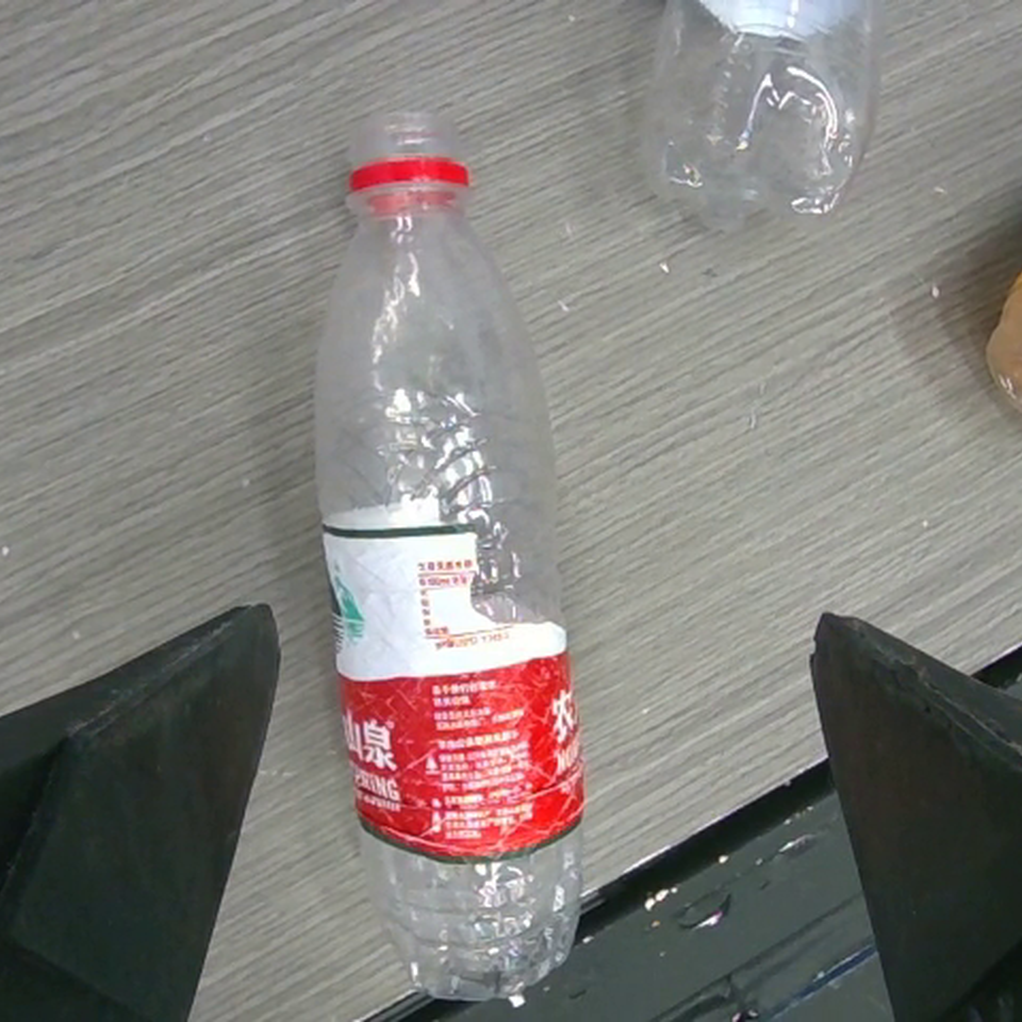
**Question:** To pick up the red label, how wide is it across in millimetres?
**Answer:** I'd say 59 millimeters.

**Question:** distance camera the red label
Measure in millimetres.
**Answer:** Approximately 223 millimeters.

